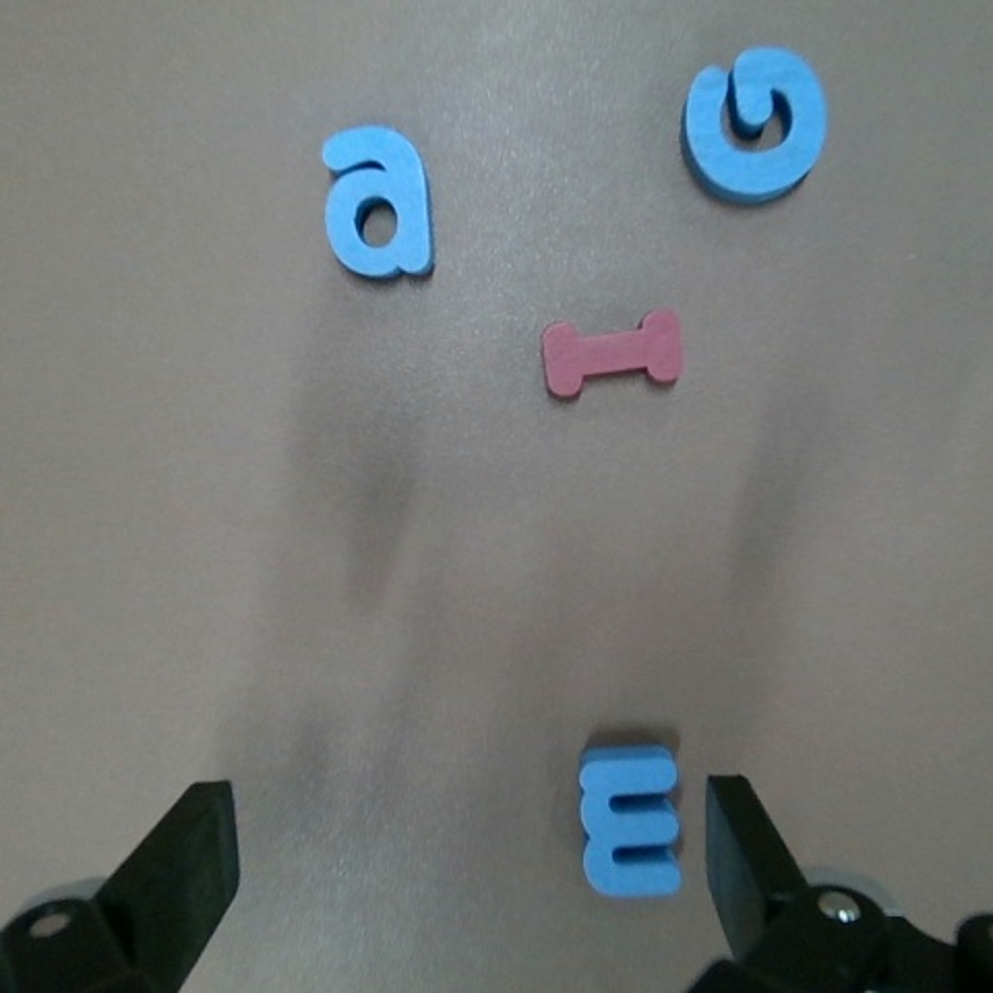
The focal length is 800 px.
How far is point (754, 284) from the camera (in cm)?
18.9
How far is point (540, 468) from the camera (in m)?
0.194
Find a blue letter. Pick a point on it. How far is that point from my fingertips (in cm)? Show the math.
Where the fingertips would meet: at (472, 791), depth ≈ 16.4 cm
Blue letter: at (377, 166), depth ≈ 18.3 cm
Ahead = object depth − fingertip depth = 18.3 − 16.4 = 1.9 cm
Right of the fingertips ≈ -2.3 cm
Down from the fingertips ≈ -13.6 cm
Total distance = √(ahead² + right² + down²) = √(1.9² + (-2.3)² + (-13.6)²) = 13.9 cm
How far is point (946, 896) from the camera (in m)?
0.207
